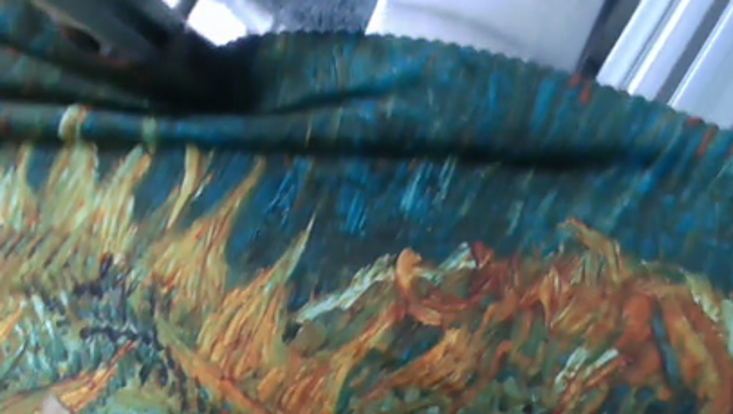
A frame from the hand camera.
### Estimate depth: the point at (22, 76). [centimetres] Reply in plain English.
That's 43.1 cm.

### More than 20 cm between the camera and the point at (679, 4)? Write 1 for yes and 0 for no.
1

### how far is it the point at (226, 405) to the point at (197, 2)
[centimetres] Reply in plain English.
Somewhere around 20.9 cm.

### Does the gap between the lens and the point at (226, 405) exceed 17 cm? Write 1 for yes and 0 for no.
1

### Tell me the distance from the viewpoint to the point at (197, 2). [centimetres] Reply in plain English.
Estimated at 42.6 cm.

